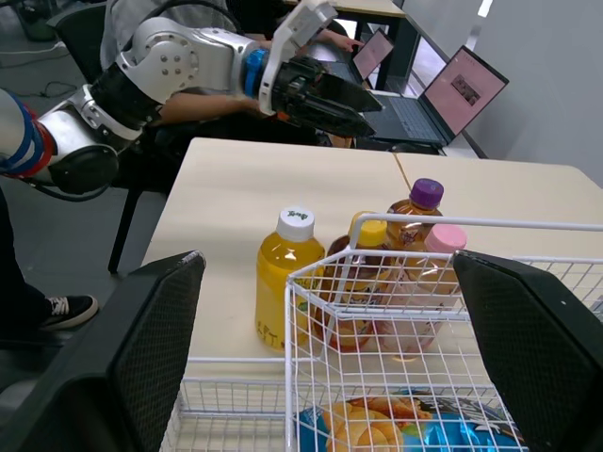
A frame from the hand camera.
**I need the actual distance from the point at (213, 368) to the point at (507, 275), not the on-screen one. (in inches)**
12.8 in

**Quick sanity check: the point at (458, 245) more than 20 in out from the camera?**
No

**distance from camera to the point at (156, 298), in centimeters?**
7.0 cm

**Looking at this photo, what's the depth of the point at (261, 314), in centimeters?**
34.4 cm

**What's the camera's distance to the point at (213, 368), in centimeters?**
34.9 cm

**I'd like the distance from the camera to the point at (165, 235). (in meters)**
0.477 m

